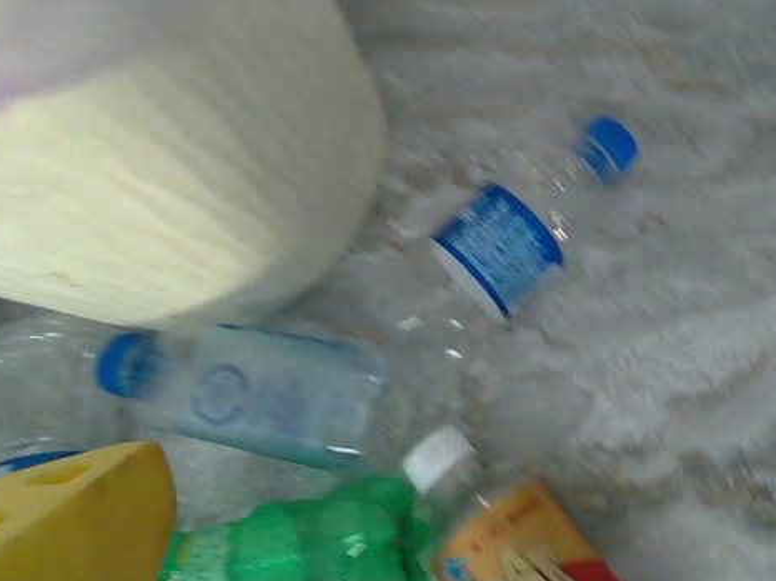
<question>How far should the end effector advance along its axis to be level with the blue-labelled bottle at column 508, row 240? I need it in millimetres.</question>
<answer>about 198 mm</answer>
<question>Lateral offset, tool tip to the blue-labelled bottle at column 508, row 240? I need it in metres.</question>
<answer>right 0.010 m</answer>
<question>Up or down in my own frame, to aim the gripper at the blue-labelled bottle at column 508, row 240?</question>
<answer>down</answer>
